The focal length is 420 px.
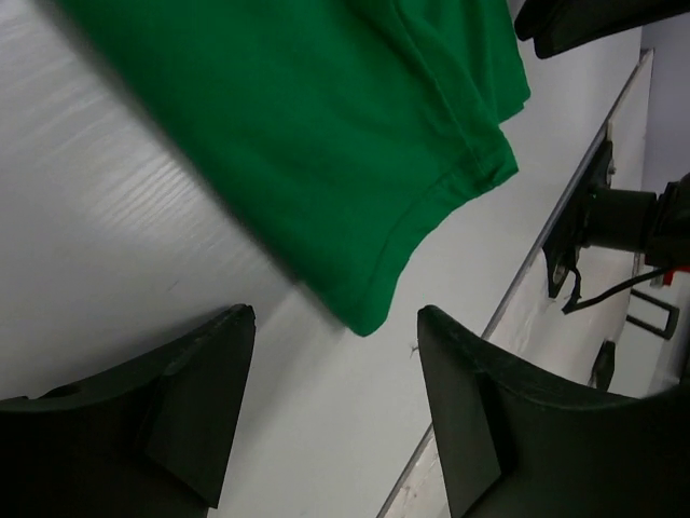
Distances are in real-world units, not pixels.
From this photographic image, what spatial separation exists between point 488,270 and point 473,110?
0.15m

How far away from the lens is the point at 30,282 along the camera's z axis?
0.10 metres

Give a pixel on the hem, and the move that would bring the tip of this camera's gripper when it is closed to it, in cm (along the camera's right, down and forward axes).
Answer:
(372, 308), offset (1.7, 0.3, 3.7)

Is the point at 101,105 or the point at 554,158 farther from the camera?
the point at 554,158

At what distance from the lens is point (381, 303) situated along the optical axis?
19.0 cm

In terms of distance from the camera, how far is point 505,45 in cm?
22.7

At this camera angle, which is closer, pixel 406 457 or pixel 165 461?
pixel 165 461

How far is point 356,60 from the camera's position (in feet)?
0.51

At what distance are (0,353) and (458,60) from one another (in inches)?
7.15

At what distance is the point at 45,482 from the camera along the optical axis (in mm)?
56

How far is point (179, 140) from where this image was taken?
4.74 inches

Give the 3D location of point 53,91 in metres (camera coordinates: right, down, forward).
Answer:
(-0.068, -0.040, 0.097)

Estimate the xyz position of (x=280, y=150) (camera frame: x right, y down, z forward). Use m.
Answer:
(-0.023, -0.039, 0.143)

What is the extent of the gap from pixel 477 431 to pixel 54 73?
0.399ft

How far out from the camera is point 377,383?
0.753ft

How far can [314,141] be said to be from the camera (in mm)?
152

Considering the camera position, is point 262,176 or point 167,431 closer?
point 167,431
